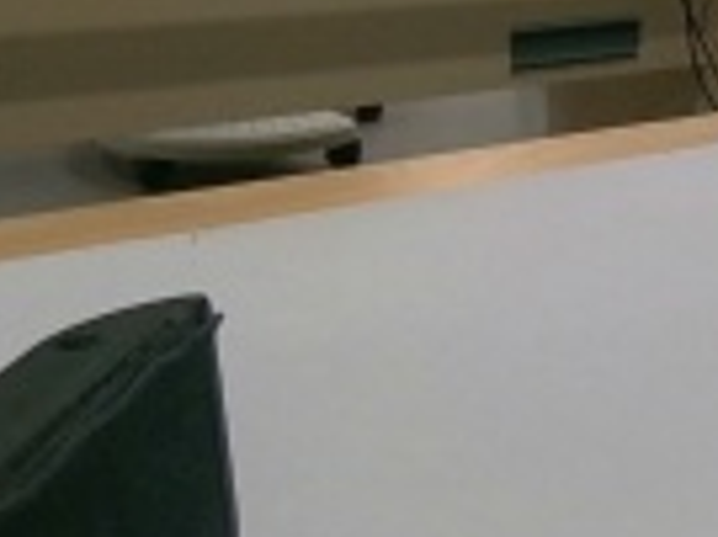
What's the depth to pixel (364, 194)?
53.1 centimeters, roughly.

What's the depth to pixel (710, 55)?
170.4 centimeters, roughly.

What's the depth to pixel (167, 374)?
8.9 centimeters, roughly.

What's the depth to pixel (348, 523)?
28.1 centimeters, roughly.

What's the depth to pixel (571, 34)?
163.2 centimeters, roughly.

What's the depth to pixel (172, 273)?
41.6 centimeters, roughly.

